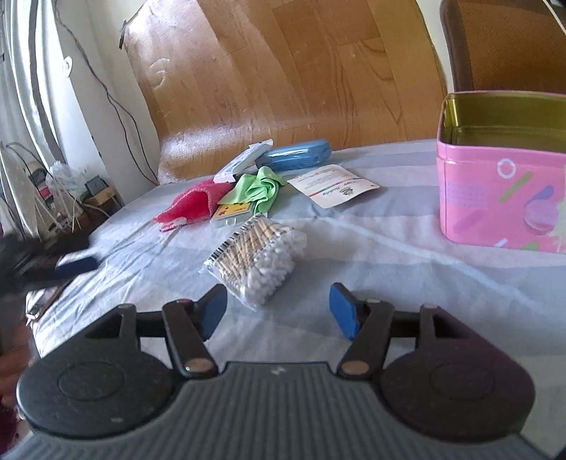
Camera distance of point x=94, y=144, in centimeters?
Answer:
67.6 centimeters
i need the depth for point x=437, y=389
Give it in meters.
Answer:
0.044 meters
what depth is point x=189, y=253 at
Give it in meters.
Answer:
0.282 meters
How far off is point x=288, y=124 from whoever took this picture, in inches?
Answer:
17.9 inches
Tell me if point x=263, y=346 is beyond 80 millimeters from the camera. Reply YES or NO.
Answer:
YES
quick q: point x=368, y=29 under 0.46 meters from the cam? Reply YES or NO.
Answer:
YES
